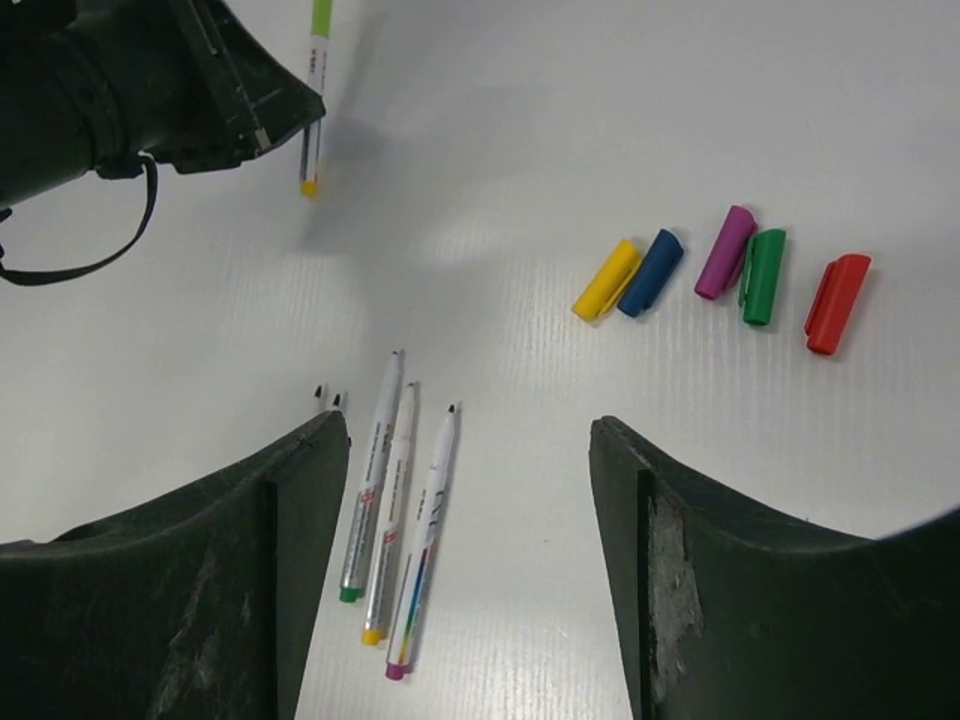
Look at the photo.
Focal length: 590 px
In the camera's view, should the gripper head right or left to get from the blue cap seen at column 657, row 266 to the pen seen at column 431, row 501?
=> left
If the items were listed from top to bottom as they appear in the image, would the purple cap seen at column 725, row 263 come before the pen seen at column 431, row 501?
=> yes
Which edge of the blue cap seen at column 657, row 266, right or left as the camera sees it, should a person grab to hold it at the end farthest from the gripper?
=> right
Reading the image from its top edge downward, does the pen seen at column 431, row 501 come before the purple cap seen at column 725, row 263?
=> no
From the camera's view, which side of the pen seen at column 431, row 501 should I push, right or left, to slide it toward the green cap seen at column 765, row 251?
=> left
